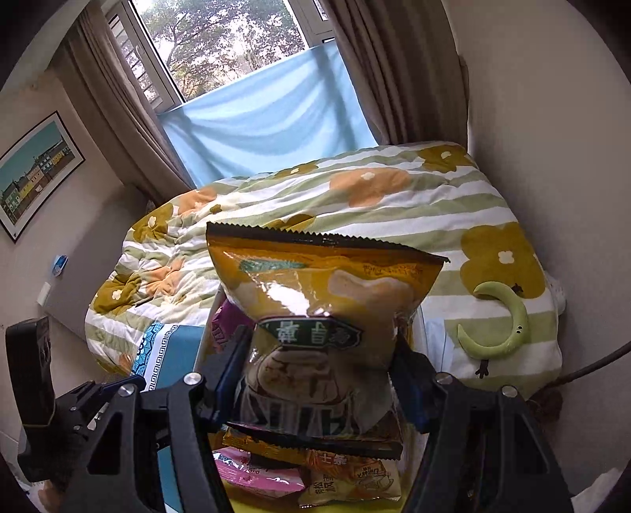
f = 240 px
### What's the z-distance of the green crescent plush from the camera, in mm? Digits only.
386

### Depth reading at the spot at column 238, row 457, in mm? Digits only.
189

